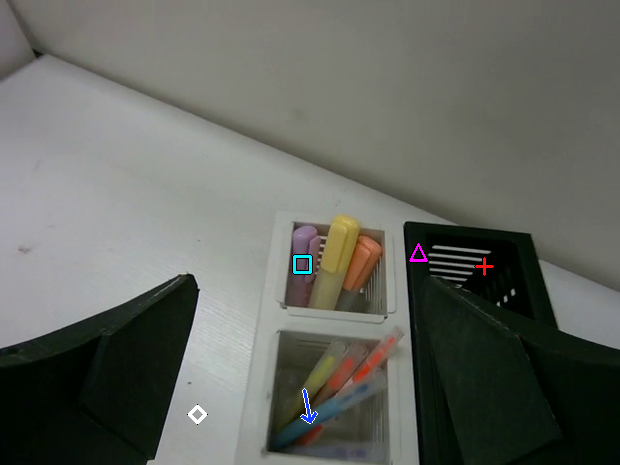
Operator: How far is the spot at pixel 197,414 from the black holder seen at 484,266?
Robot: About 291 mm apart.
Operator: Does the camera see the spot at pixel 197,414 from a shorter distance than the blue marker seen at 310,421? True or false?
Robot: False
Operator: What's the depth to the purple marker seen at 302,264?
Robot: The purple marker seen at 302,264 sits about 302 mm away.
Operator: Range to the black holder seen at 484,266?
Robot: Close to 341 mm.
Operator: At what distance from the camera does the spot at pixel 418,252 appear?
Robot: 300 mm.
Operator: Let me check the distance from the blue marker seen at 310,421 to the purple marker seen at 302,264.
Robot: It comes to 114 mm.
